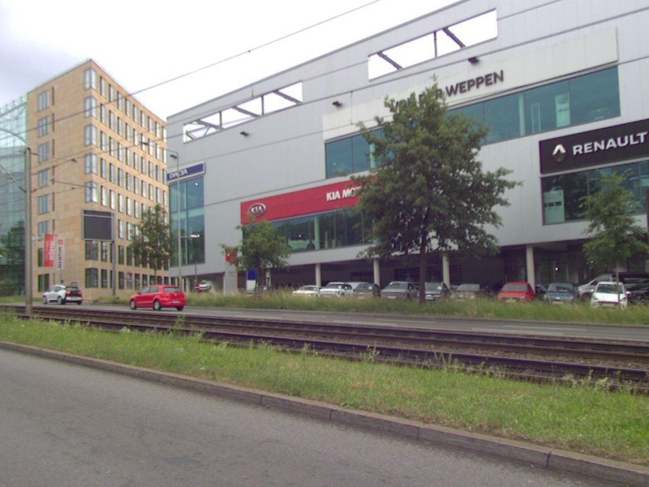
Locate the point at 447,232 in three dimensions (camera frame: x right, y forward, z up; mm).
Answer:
(5982, 27526, 533)

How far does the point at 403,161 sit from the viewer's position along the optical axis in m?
27.6

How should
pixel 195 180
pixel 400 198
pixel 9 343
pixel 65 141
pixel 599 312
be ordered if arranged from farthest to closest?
pixel 65 141
pixel 195 180
pixel 400 198
pixel 599 312
pixel 9 343

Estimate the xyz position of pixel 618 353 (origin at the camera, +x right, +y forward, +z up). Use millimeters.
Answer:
(6034, 11377, -2188)

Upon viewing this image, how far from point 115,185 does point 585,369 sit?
76656mm

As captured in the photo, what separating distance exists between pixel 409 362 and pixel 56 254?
2639 inches

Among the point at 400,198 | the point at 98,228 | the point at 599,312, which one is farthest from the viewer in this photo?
the point at 98,228

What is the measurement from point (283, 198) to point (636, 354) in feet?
131

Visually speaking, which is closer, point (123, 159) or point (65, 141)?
point (65, 141)

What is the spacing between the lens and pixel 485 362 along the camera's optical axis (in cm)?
992

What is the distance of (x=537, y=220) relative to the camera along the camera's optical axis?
34.8 meters

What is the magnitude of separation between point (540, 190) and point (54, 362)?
3106cm

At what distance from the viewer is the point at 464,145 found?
2836cm

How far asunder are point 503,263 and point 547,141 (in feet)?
58.5

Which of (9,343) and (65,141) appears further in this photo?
(65,141)

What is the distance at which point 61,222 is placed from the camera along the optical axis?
245 ft

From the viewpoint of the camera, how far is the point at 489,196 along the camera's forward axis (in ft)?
86.1

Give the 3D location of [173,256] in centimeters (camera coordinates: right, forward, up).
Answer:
(-1176, 4531, -102)

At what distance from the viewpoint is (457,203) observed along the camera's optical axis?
2699cm

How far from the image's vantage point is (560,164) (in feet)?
112

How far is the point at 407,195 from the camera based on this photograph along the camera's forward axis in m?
26.7

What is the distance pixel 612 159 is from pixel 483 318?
1373 cm

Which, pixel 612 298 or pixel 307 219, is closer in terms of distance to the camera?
pixel 612 298
